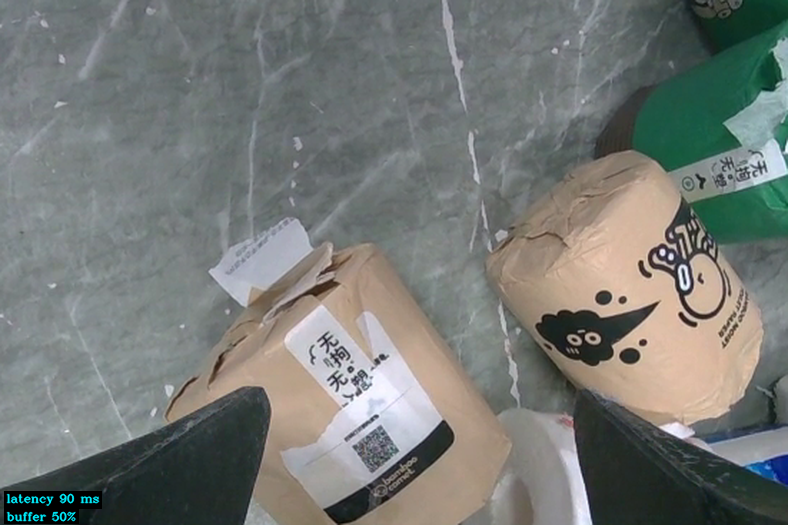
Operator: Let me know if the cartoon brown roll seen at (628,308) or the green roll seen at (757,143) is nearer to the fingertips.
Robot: the cartoon brown roll
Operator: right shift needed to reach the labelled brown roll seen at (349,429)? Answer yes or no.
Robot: no
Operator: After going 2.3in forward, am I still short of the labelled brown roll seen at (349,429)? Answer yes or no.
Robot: no
